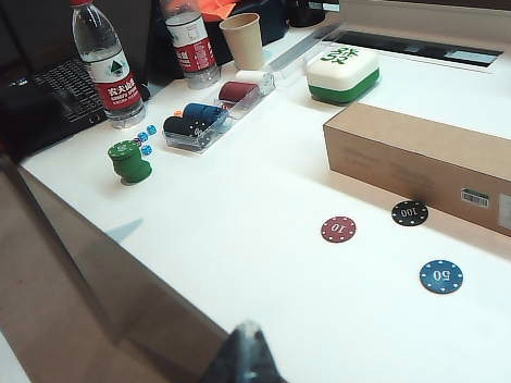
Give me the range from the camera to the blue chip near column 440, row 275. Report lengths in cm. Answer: 46.1 cm
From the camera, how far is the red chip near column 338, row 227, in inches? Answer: 21.3 in
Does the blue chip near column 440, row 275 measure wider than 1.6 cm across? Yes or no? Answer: yes
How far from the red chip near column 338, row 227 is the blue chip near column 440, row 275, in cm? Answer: 12.2 cm
